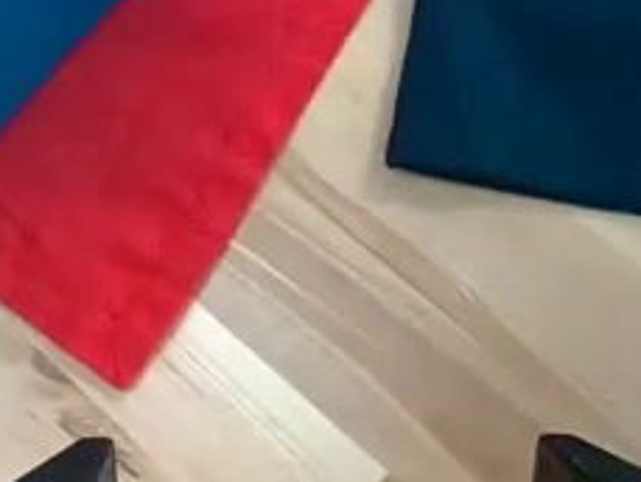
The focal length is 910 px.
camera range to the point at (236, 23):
28.4 cm
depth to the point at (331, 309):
26.3 cm
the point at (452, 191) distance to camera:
26.4 cm
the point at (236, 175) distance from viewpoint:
27.5 cm
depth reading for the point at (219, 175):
27.6 cm
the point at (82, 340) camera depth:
27.2 cm
